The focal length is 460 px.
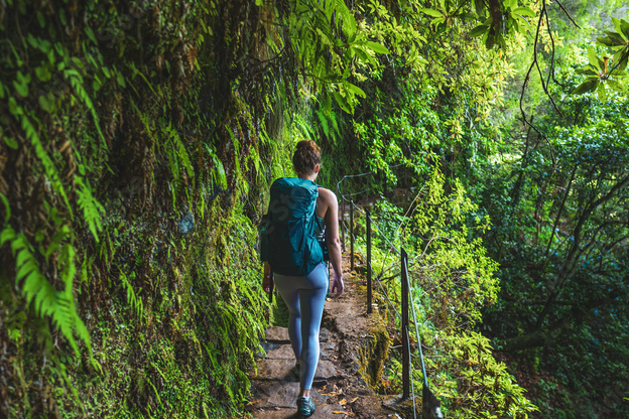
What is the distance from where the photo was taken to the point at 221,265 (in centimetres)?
342

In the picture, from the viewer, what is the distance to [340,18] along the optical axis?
2.97 m

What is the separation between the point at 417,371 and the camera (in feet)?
15.2

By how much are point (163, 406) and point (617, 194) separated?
10.5 m

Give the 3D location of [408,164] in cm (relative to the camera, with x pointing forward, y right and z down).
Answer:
(883, 187, -87)

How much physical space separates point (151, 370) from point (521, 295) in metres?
9.79

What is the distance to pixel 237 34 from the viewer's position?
2772 mm

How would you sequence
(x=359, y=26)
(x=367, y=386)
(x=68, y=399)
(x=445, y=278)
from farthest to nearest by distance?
(x=445, y=278) > (x=359, y=26) > (x=367, y=386) > (x=68, y=399)

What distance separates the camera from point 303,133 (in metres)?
4.75

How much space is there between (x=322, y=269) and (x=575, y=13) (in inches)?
553

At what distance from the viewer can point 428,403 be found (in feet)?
5.64

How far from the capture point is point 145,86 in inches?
90.8

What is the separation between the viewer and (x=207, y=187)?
2.91 m

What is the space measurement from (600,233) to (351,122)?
21.9ft

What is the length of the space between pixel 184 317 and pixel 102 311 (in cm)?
74

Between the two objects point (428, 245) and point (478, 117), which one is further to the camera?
point (478, 117)

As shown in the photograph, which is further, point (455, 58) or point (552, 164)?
point (552, 164)

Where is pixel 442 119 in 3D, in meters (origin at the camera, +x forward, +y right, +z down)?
(9.46, 2.72, -1.90)

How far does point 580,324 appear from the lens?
9.87 meters

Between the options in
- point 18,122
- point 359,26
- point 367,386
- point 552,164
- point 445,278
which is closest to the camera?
point 18,122

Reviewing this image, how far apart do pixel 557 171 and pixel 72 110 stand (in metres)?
10.2

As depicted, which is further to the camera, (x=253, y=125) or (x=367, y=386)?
(x=367, y=386)

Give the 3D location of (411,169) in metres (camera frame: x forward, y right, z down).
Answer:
(9.29, 2.04, -0.81)
